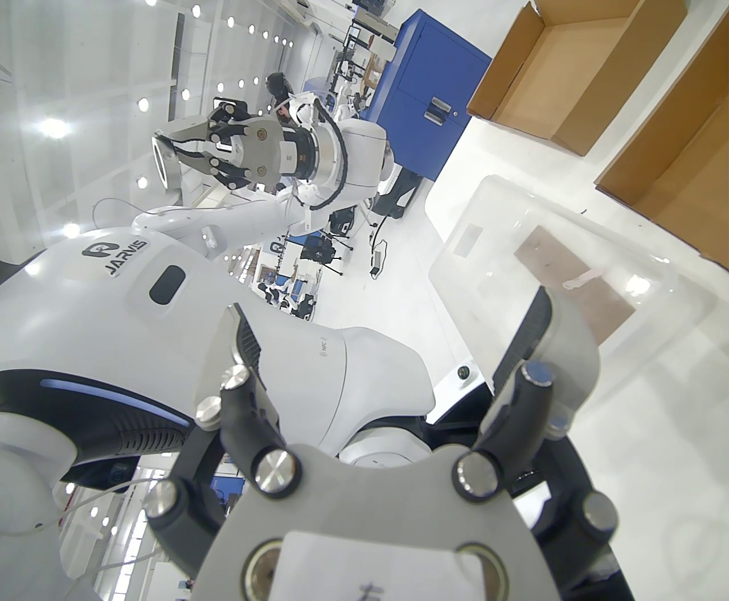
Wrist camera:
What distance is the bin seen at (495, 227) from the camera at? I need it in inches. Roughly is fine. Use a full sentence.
The bin seen at (495, 227) is at a depth of 18 inches.
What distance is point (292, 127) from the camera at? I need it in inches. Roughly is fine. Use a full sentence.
Point (292, 127) is at a depth of 12 inches.
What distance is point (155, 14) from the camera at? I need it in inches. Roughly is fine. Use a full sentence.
Point (155, 14) is at a depth of 134 inches.
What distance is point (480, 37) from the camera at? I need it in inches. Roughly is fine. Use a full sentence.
Point (480, 37) is at a depth of 90 inches.
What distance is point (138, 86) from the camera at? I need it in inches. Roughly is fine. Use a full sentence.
Point (138, 86) is at a depth of 145 inches.
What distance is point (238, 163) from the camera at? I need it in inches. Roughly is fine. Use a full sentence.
Point (238, 163) is at a depth of 12 inches.
